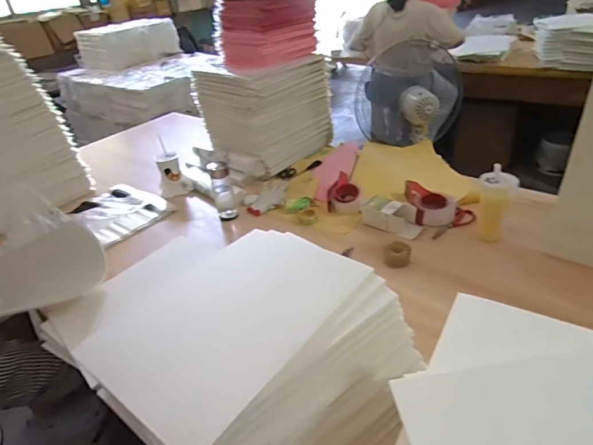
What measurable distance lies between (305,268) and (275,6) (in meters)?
0.922

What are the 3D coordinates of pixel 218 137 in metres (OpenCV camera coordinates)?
(-0.286, -0.310, 1.502)

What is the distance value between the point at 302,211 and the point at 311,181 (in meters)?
0.164

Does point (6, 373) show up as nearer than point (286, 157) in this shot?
Yes

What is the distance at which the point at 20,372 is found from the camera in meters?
1.025

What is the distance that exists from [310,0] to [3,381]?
142.9cm

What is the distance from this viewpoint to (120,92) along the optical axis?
2456 mm

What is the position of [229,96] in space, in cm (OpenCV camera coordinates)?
(-22.5, -42.3, 137.1)

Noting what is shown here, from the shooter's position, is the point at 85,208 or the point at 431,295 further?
the point at 85,208

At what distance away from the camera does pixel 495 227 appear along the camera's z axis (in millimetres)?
1083

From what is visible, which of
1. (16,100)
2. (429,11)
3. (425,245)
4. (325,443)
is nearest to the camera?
(325,443)

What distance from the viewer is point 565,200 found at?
3.426 feet

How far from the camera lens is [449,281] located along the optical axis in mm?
996

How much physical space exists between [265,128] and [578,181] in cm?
92.3

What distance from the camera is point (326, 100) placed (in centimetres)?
156.3

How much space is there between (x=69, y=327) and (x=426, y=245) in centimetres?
89.2

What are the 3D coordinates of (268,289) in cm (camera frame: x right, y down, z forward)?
(-5.4, 13.3, 80.6)

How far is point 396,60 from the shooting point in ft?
6.456

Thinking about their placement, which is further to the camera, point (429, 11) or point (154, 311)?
point (429, 11)

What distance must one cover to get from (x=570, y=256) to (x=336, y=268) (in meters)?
0.749

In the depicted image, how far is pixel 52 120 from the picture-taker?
4.632 ft

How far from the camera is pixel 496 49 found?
2.365 m

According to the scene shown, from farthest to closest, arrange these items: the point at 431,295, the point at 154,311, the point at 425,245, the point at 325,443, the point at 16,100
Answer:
1. the point at 16,100
2. the point at 425,245
3. the point at 431,295
4. the point at 154,311
5. the point at 325,443
